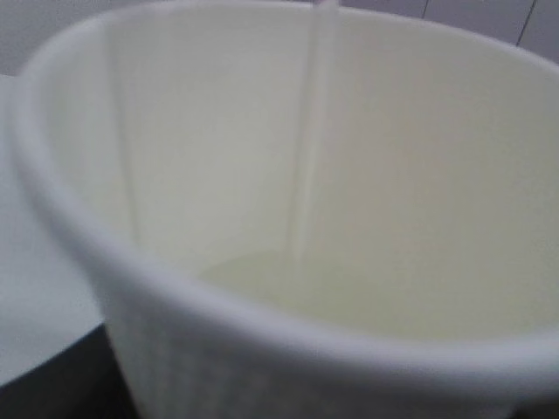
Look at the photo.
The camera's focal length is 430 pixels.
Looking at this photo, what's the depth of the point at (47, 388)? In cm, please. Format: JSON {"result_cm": 6.9}
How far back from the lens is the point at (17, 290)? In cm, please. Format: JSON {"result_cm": 23.7}
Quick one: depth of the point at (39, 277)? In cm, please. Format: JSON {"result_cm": 24.7}
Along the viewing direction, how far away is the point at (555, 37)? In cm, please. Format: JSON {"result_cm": 101.0}
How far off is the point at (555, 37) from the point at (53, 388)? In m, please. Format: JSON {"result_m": 1.227}
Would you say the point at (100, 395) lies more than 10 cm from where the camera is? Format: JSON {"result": false}
